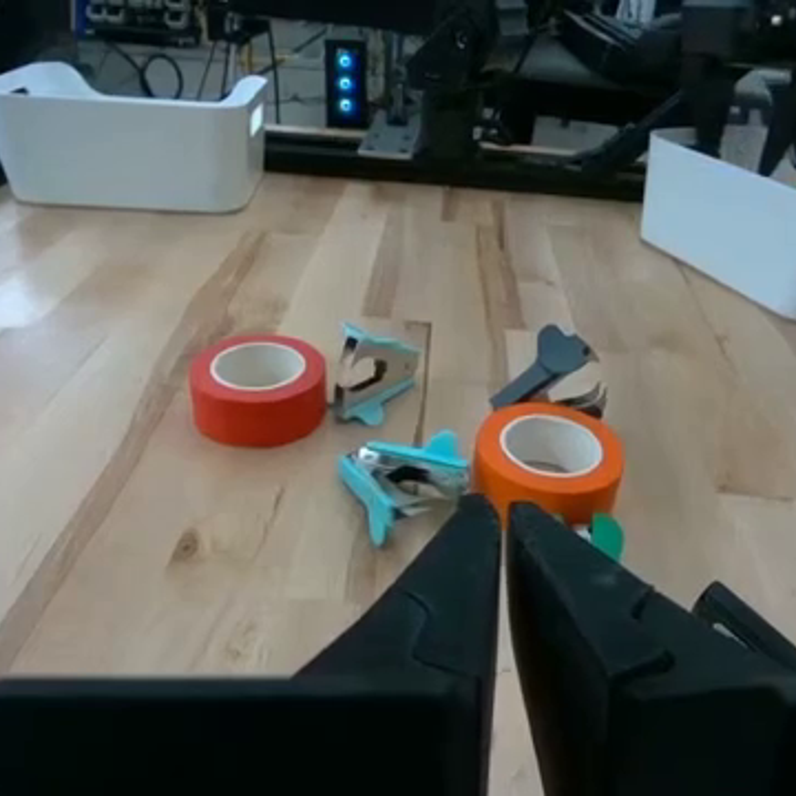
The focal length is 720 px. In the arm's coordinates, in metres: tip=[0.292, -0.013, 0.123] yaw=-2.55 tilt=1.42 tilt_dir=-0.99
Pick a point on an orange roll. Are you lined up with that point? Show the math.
Orange roll: pixel (547, 449)
Where the gripper would land if lowered straight down: below the picture
Gap right in the picture ≈ 0.037 m
Gap up in the picture ≈ 0.143 m
Picture right, in the arm's axes = (cos(yaw), sin(yaw)) = (cos(-2.55), sin(-2.55)) = (-0.830, -0.558)
Picture up, in the arm's axes = (-sin(yaw), cos(yaw)) = (0.558, -0.830)
Move = gap right * picture right + gap up * picture up = 0.037 * (-0.830, -0.558) + 0.143 * (0.558, -0.830) = (0.049, -0.139) m
Goal = tip + move = (0.292, -0.013) + (0.049, -0.139) = (0.341, -0.152) m
Length of the move = sqrt(0.049^2 + (-0.139)^2) = 0.147 m
Lined up (within 0.02 m)? 0.147 >= 0.02, so no
